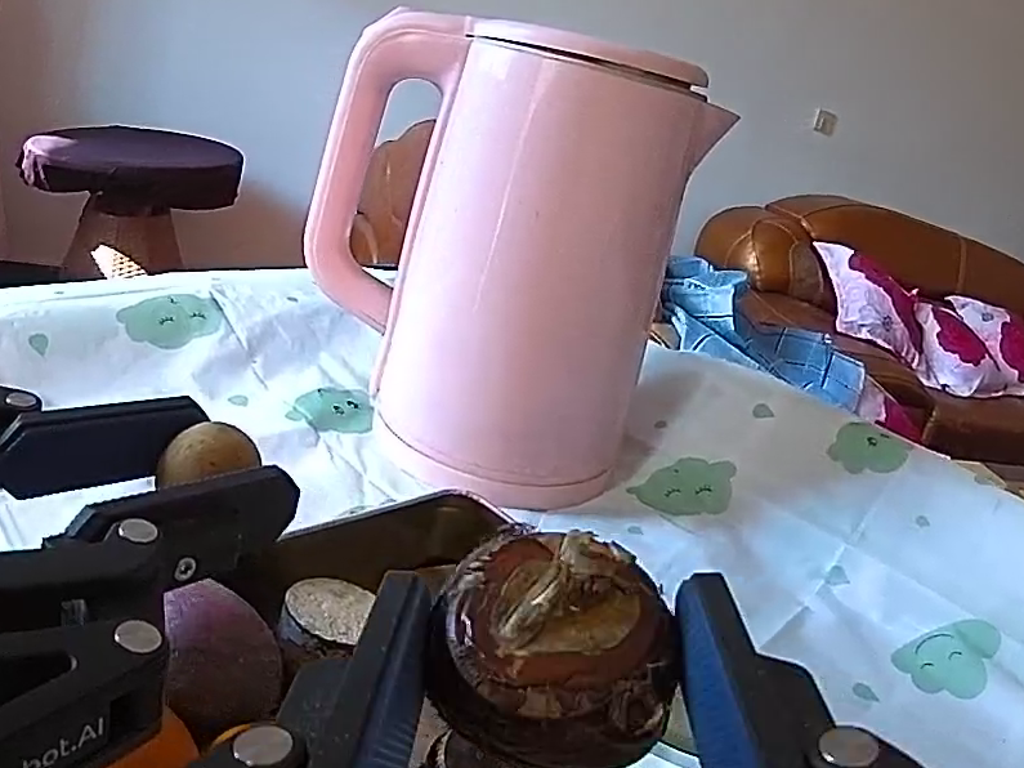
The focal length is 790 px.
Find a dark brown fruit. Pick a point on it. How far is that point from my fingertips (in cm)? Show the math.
Where the fingertips would meet: pixel (553, 608), depth ≈ 12.9 cm
Dark brown fruit: pixel (555, 644), depth ≈ 10.6 cm
Ahead = object depth - fingertip depth = 10.6 - 12.9 = -2.3 cm
Right of the fingertips ≈ 0.0 cm
Down from the fingertips ≈ -0.1 cm
Total distance = sqrt(ahead^2 + right^2 + down^2) = sqrt((-2.3)^2 + 0.0^2 + (-0.1)^2) = 2.3 cm
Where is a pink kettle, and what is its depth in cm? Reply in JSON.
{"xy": [563, 151], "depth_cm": 34.0}
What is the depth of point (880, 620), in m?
0.367
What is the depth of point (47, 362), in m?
0.360
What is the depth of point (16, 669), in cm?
8.3
